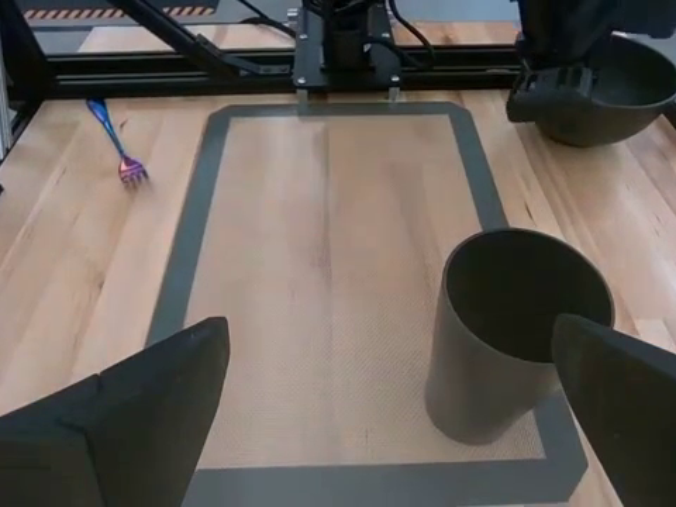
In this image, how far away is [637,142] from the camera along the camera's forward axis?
47.7 centimetres

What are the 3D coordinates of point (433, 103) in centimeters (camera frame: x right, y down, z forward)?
(11.0, -17.3, 52.7)

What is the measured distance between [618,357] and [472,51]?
565mm

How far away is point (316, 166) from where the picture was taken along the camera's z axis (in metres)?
0.459

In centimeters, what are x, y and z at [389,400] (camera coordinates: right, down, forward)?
(3.5, 9.9, 30.6)

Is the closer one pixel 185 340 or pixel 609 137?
pixel 185 340

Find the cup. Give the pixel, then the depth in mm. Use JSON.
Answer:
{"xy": [514, 335], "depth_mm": 271}

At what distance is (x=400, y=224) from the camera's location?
1.336 ft

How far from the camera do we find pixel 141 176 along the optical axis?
0.452 m

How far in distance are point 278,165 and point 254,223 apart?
79mm

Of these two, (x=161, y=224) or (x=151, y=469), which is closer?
(x=151, y=469)

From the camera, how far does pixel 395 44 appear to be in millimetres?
558

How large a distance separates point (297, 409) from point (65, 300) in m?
0.206

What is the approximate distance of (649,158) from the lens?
0.460 meters

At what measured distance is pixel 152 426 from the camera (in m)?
0.075

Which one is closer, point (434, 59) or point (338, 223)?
point (338, 223)

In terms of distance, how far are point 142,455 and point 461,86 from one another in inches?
21.76

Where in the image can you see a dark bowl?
(604, 96)

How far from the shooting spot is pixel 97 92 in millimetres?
537
